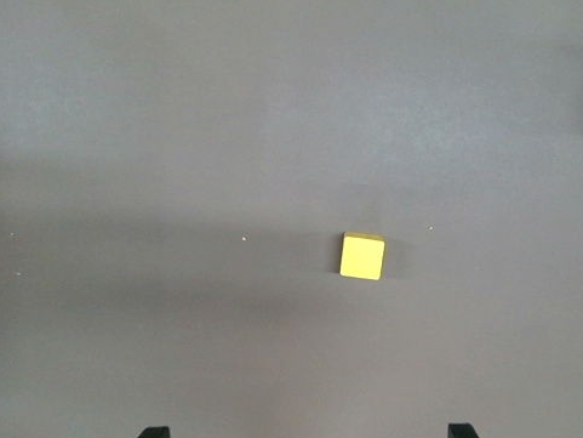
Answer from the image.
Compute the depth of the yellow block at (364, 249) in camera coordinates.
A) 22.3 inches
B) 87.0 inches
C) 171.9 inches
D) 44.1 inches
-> A) 22.3 inches
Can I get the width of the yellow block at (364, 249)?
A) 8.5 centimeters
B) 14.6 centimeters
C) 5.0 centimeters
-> C) 5.0 centimeters
